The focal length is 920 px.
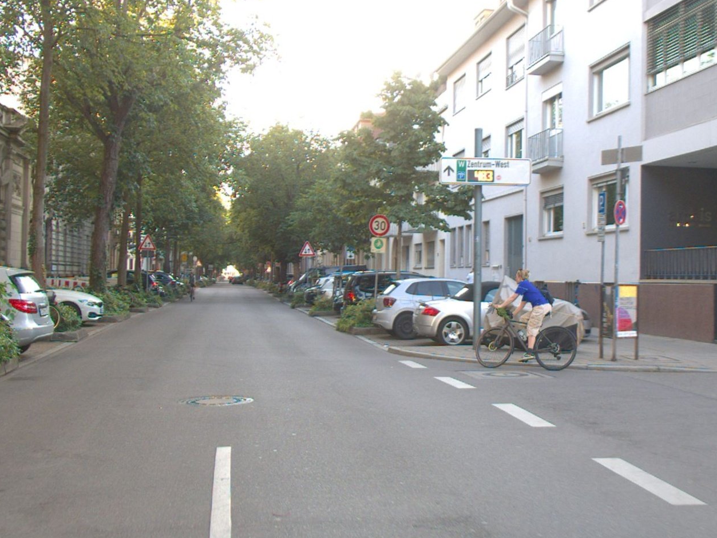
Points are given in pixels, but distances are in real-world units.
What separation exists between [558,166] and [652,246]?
604 centimetres

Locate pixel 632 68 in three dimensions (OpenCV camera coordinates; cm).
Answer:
(710, -495, 2364)

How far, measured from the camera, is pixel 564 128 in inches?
1105

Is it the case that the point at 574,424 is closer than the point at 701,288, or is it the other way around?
the point at 574,424

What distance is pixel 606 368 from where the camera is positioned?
49.8 feet

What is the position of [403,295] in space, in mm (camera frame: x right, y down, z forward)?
(1087, 618, 22478)

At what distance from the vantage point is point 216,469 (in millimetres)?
7280

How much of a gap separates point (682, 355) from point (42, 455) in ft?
41.9

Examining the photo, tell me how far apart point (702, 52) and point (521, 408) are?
12752mm

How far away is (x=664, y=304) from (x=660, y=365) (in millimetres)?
6119

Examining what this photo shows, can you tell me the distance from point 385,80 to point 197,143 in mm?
12270

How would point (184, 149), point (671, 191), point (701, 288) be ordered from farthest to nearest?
point (184, 149), point (671, 191), point (701, 288)

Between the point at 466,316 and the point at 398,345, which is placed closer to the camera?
the point at 466,316

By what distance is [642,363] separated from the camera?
15726 mm

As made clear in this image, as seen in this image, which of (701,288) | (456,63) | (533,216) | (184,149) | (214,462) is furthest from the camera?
(456,63)

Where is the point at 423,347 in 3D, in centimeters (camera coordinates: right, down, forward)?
(145, 167, 2069)

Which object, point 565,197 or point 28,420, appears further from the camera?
point 565,197

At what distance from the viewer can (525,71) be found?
32.3 m

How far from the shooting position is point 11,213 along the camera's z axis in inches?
1621

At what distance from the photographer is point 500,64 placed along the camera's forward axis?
35365 mm

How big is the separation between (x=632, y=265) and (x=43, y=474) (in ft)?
61.0

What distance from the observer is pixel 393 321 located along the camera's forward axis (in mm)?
22259

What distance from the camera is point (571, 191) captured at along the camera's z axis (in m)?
27.4
